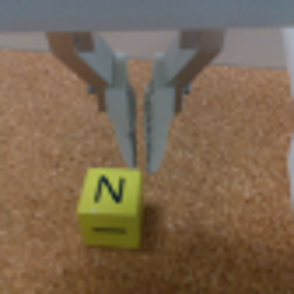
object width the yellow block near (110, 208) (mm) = 36
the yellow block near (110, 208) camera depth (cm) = 20.9
